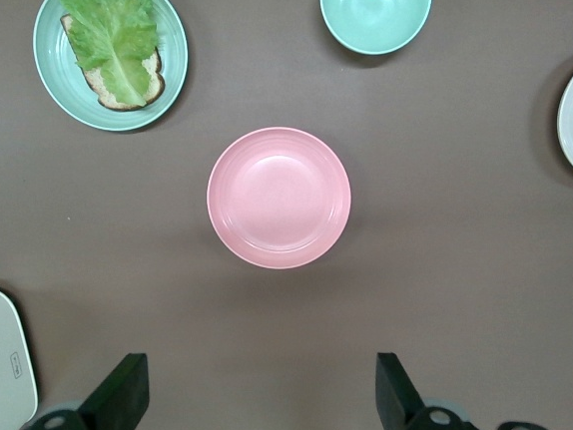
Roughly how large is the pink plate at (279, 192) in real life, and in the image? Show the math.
True size ≈ 19.8 cm
Edge pixels: (208, 198), (349, 198)
Size in pixels = 349 − 208 = 141 px
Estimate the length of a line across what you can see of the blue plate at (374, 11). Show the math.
True size ≈ 12.9 cm
Edge pixels: (322, 13), (427, 13)
Size in pixels = 427 − 322 = 105 px
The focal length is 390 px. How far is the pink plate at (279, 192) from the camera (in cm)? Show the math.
Depth = focal length × true size ÷ size in pixels = 390 × 19.8 ÷ 141 = 54.8 cm
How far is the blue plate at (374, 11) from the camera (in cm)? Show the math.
Depth = focal length × true size ÷ size in pixels = 390 × 12.9 ÷ 105 = 47.9 cm
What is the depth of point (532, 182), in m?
0.552
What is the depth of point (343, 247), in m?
0.571
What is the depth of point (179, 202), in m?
0.560
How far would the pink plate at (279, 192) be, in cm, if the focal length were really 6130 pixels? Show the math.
Depth = focal length × true size ÷ size in pixels = 6130 × 19.8 ÷ 141 = 860.8 cm
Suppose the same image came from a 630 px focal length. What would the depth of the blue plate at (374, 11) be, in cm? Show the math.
Depth = focal length × true size ÷ size in pixels = 630 × 12.9 ÷ 105 = 77.4 cm
